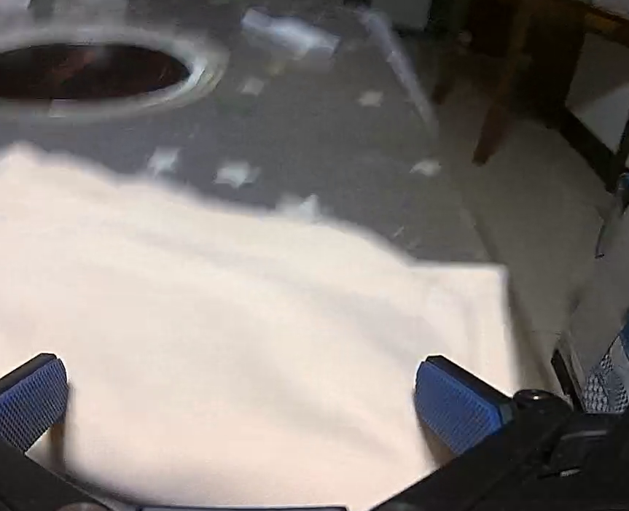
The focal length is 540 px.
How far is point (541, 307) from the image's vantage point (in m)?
1.458

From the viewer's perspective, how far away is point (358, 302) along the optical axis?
214 mm

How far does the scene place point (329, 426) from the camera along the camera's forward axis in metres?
0.155

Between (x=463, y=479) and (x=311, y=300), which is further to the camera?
(x=311, y=300)

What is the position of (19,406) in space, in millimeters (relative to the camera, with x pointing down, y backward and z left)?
(33, -100, 62)

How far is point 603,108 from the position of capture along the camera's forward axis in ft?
7.808

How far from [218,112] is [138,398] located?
0.991 feet

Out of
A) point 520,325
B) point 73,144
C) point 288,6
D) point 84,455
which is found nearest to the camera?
point 84,455

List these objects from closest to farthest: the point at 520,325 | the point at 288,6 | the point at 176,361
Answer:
1. the point at 176,361
2. the point at 520,325
3. the point at 288,6

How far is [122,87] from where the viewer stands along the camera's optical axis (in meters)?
0.431

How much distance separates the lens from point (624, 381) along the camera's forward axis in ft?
2.835

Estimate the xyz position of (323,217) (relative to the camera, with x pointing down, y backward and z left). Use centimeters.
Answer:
(-2.1, -30.6, -0.5)

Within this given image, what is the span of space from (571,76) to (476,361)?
3.023 meters

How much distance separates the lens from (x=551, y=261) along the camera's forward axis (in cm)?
168.0

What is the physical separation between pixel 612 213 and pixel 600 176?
154.8 centimetres

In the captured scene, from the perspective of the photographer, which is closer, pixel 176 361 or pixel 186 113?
pixel 176 361

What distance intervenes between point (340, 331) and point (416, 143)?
27.2 cm

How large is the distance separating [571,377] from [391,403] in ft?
3.705

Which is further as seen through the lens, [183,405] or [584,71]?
[584,71]

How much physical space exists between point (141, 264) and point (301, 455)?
0.107 meters

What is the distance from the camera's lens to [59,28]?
0.577 meters

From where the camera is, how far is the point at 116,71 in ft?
1.533

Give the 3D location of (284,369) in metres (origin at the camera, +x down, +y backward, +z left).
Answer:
(0.037, -0.176, 0.009)
